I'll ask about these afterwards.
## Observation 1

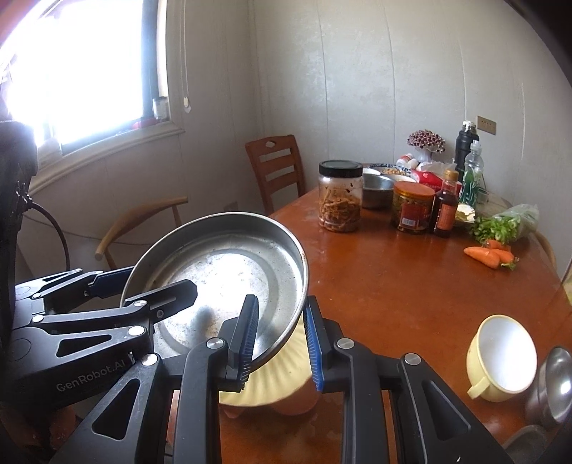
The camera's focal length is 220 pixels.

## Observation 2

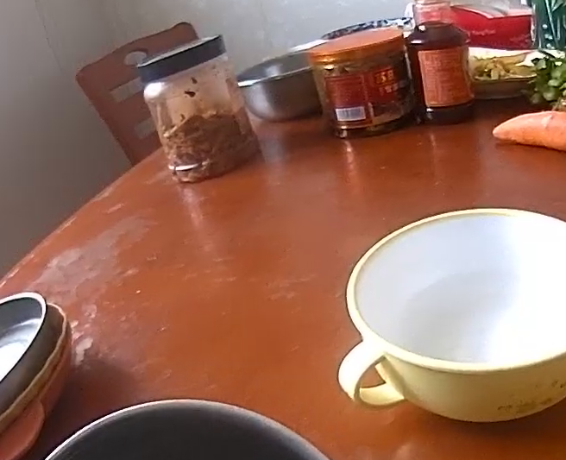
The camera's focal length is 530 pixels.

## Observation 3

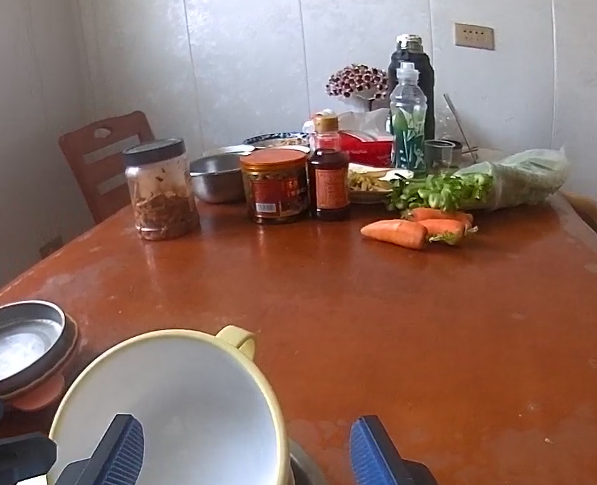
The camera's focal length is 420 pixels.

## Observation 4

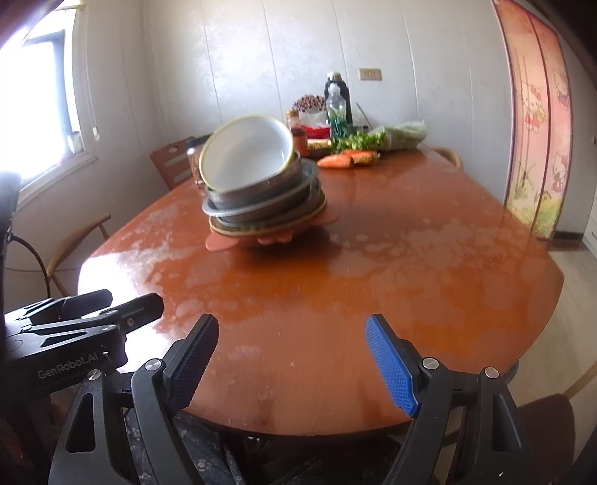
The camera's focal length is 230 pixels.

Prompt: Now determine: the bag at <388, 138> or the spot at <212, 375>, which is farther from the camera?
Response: It would be the bag at <388, 138>.

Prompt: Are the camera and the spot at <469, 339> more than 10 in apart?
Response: no

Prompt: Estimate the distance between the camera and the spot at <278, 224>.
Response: Looks like 9.2 in.

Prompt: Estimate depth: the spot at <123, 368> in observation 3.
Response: It's roughly 7.0 in from the lens.

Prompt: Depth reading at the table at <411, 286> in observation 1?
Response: 11.8 in.

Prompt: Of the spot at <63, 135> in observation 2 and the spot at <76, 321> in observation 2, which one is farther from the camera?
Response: The spot at <63, 135> in observation 2 is the farther one.

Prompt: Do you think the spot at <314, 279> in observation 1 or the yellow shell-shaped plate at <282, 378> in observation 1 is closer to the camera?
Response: The yellow shell-shaped plate at <282, 378> in observation 1, I think.

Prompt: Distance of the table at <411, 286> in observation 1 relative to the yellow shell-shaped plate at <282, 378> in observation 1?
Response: approx 9.5 in

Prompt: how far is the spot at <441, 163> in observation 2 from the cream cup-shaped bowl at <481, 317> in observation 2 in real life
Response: I'd say 8.6 in.

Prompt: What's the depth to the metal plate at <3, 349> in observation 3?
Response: I'd say 12.3 in.

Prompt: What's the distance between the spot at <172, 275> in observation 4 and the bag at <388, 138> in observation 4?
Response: Roughly 24.8 in in a straight line.

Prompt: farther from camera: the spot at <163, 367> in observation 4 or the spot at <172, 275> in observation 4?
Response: The spot at <172, 275> in observation 4 is more distant.

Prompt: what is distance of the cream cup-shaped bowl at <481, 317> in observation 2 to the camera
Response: Around 9.4 in.

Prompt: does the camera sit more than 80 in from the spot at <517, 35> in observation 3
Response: no

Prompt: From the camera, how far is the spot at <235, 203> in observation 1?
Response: It's roughly 53.2 in from the lens.

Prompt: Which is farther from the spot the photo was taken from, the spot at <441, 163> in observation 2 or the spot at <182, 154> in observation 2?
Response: The more distant is the spot at <182, 154> in observation 2.

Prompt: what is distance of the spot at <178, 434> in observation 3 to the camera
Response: Somewhere near 7.1 in.

